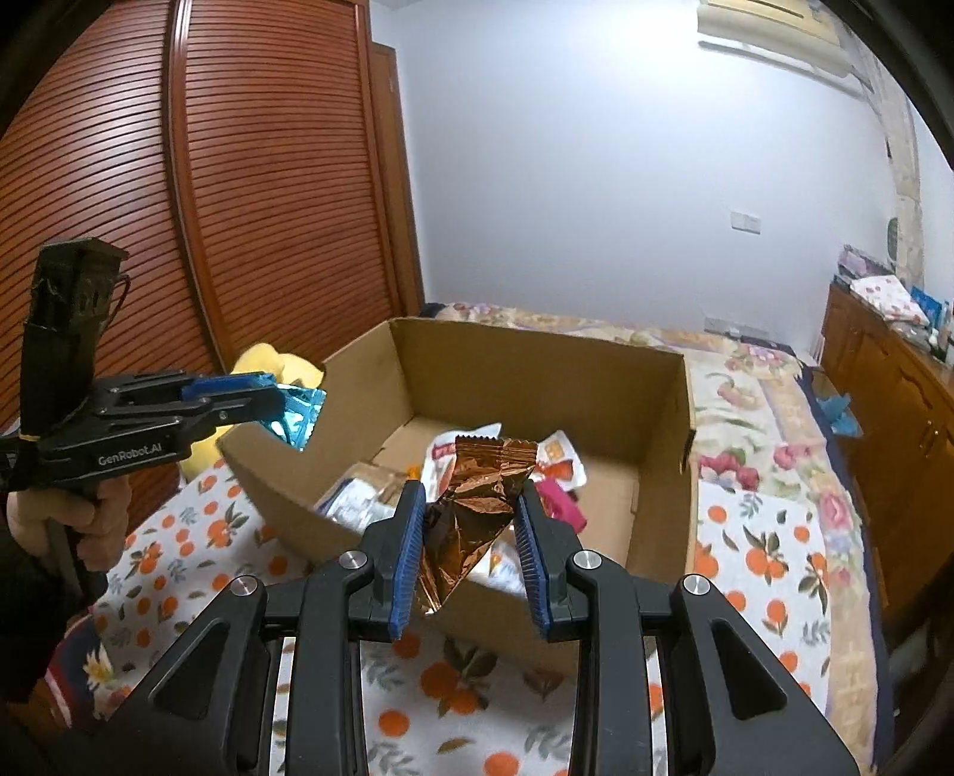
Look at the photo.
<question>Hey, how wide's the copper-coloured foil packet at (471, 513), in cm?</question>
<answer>Around 2.4 centimetres.</answer>
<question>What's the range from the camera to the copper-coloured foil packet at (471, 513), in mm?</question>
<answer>Around 108 millimetres.</answer>
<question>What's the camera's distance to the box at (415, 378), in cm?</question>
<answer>Around 42.2 centimetres.</answer>
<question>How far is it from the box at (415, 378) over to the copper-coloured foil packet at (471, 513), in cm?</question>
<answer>Around 32.4 centimetres.</answer>
